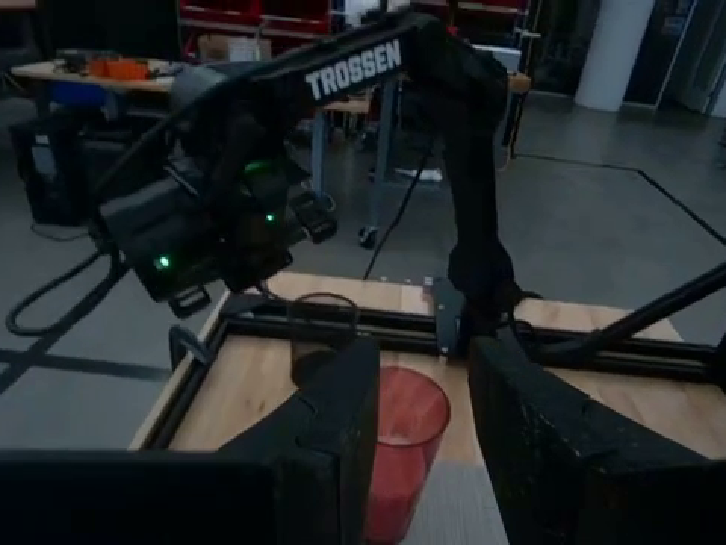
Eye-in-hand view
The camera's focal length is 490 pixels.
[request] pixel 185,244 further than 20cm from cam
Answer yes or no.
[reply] Yes
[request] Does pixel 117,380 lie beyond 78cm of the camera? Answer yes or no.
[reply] Yes
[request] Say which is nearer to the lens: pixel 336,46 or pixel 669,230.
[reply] Pixel 336,46
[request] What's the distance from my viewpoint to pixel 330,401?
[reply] 7.3cm
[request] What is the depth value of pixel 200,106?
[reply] 32.7cm
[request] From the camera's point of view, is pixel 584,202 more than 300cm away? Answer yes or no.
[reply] Yes
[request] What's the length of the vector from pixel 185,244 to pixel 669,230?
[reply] 392.2cm
